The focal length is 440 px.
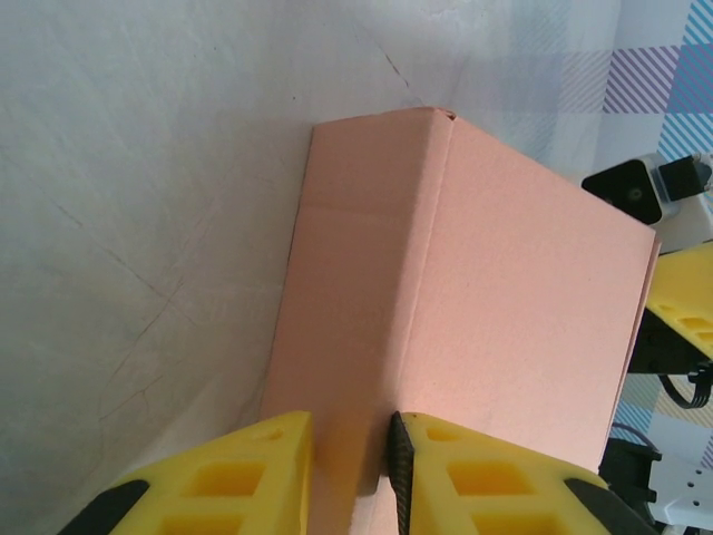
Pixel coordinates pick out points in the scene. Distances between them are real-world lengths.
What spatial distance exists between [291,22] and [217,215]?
0.154ft

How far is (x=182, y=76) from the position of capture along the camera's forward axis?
7.9 cm

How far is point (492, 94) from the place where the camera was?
218 millimetres

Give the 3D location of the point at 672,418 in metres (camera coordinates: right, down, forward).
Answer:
(0.549, 0.255, 0.737)

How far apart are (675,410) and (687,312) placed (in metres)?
0.723

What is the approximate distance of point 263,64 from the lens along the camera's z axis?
94 mm

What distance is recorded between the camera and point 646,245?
167 mm

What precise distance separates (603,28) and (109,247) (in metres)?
0.566

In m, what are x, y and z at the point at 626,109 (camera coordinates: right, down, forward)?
(0.413, -0.238, 0.647)

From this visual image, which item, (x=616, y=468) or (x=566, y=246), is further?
(x=616, y=468)

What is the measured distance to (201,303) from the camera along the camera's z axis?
9.3 centimetres

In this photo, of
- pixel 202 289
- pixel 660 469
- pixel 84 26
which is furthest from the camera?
pixel 660 469

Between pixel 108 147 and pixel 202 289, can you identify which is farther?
pixel 202 289

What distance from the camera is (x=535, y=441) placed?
14.0 cm

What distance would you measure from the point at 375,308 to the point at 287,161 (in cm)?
4.2

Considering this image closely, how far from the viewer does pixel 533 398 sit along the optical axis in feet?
0.440

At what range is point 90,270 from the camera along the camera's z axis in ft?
0.237

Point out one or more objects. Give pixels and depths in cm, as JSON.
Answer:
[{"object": "paper box", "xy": [502, 290], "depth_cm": 11.3}]
